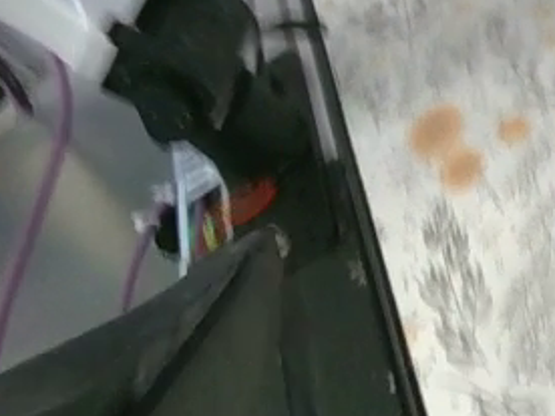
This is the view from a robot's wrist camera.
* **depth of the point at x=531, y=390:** 0.400 m
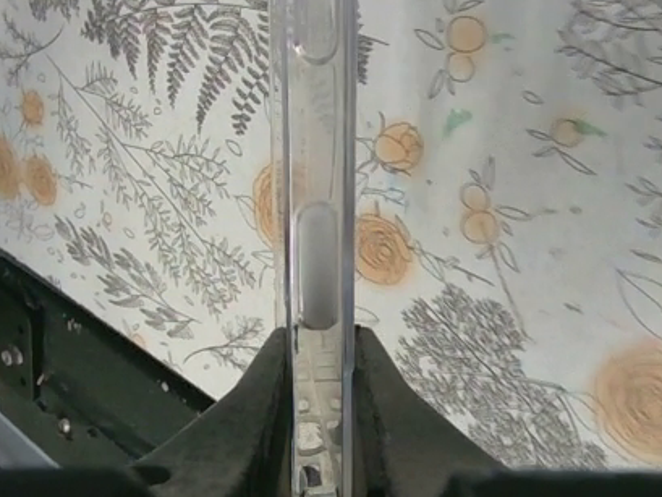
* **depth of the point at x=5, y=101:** 0.377 m
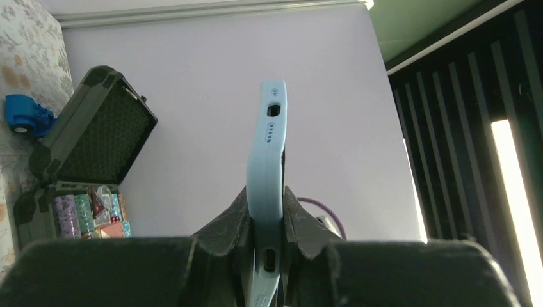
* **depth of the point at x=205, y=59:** 0.821 m
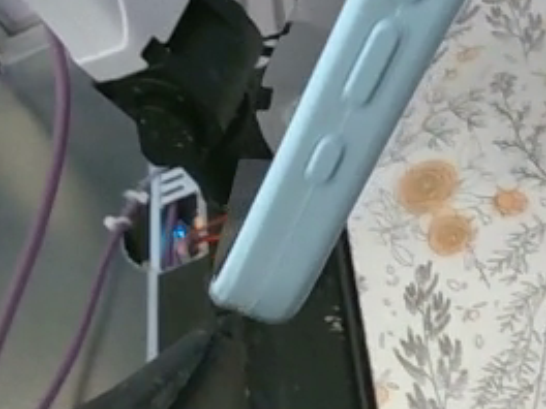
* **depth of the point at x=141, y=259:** 0.623 m
